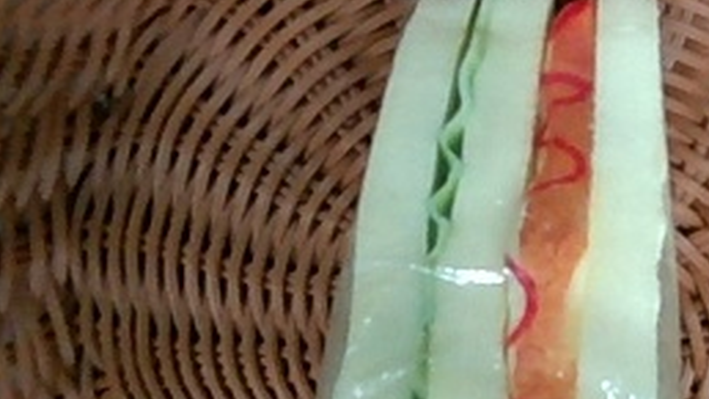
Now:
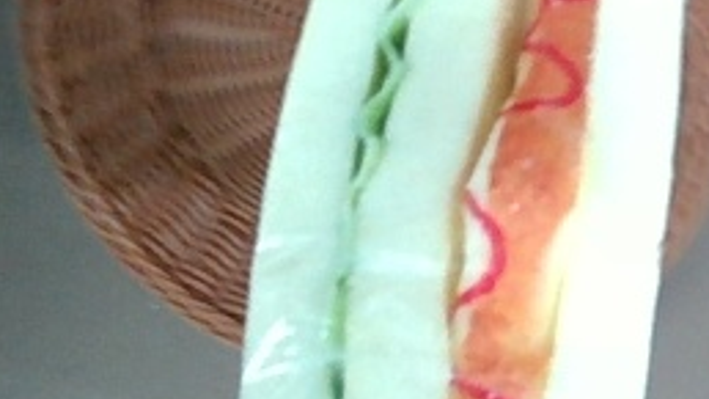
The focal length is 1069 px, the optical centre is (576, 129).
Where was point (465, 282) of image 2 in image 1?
moved
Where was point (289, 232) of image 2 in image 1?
moved
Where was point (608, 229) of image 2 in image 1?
moved
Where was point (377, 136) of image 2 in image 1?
moved
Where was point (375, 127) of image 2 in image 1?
moved
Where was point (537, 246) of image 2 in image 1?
moved
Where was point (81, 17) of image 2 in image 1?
out of view
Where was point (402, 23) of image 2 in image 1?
moved
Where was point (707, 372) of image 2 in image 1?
out of view
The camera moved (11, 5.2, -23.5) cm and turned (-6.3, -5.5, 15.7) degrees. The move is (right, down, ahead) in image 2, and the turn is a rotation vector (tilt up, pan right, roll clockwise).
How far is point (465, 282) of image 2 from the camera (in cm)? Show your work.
Same point in image 1: it moved, so can't triangulate
Estimated depth ≈ 12.8 cm
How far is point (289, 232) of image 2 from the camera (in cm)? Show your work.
Same point in image 1: it moved, so can't triangulate
Estimated depth ≈ 13.3 cm
